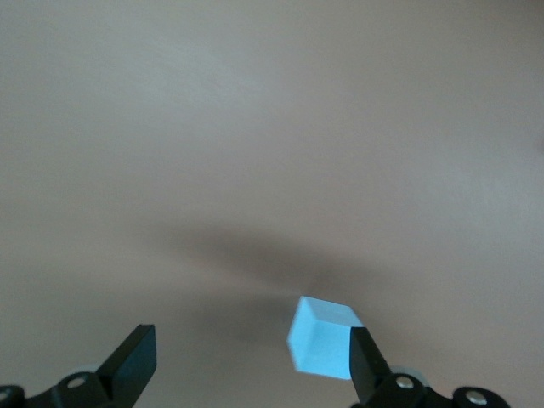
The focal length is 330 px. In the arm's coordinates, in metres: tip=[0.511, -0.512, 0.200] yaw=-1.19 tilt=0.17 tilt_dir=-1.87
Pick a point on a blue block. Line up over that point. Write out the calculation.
Blue block: at (318, 340)
Going straight down, the gripper lands at: (240, 226)
Offset right in the image ≈ 0.071 m
Offset up in the image ≈ -0.102 m
Image right, in the arm's axes = (cos(yaw), sin(yaw)) = (cos(-1.19), sin(-1.19)) = (0.372, -0.928)
Image up, in the arm's axes = (-sin(yaw), cos(yaw)) = (0.928, 0.372)
Move = offset right × image right + offset up × image up = 0.071 × (0.372, -0.928) + (-0.102) × (0.928, 0.372) = (-0.068, -0.104) m
New position = tip + move = (0.511, -0.512) + (-0.068, -0.104) = (0.443, -0.616) m
Length of the move = √((-0.068)² + (-0.104)²) = 0.124 m
Lined up already (within 0.02 m)? 0.124 ≥ 0.02, so no
